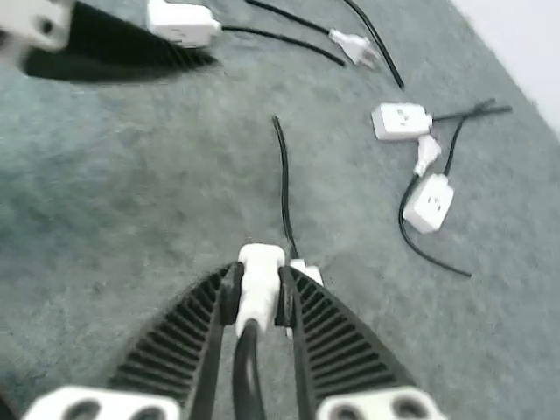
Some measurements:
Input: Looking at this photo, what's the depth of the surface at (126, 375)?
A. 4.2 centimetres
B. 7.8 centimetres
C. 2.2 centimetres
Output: B
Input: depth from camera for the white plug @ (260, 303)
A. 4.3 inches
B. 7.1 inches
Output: A
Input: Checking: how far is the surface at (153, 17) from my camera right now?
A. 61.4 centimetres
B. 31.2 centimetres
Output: B
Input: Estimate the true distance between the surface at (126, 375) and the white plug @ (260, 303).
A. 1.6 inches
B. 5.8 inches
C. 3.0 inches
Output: A
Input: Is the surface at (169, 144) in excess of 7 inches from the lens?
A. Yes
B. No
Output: A
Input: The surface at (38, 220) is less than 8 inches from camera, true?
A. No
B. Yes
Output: A
